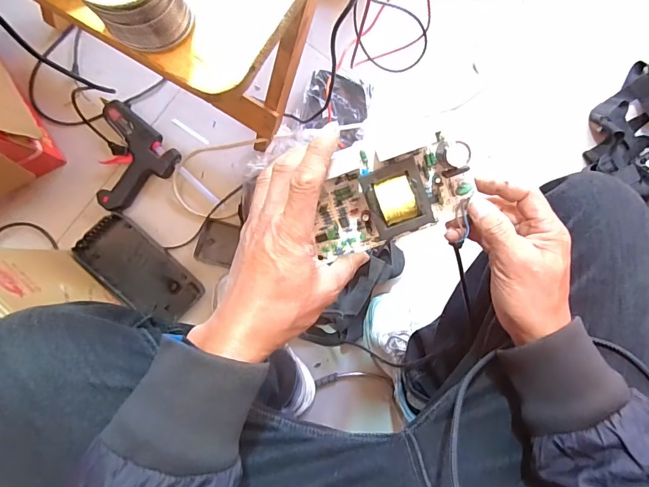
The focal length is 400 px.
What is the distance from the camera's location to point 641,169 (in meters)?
0.783

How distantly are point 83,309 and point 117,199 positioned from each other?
48.2cm

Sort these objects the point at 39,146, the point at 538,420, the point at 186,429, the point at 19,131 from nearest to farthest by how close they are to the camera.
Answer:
1. the point at 186,429
2. the point at 538,420
3. the point at 19,131
4. the point at 39,146

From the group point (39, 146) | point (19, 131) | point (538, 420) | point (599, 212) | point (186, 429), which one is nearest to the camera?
point (186, 429)

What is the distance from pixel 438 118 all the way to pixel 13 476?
0.791 m

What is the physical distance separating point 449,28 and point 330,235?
2.315ft

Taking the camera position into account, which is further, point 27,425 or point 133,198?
point 133,198

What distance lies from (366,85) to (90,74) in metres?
0.523

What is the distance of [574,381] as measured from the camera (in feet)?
0.928

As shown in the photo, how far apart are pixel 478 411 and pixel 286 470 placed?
0.176 meters

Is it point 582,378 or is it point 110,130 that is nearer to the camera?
point 582,378

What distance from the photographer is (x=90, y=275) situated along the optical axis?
757mm

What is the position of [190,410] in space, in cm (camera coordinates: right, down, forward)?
(-8.3, 10.7, 27.9)

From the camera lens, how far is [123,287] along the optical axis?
78.8 centimetres

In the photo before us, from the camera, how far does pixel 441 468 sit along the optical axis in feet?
1.122

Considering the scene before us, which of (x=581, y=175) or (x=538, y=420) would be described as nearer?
(x=538, y=420)

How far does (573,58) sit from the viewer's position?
81.4 cm

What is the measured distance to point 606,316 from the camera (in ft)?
1.113

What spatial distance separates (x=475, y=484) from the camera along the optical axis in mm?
337

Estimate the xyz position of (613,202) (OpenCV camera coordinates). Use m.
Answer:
(0.279, -0.040, 0.346)

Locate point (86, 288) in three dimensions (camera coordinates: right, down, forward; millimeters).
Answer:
(-372, 70, 707)

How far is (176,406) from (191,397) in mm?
10

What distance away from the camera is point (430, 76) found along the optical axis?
2.614 feet
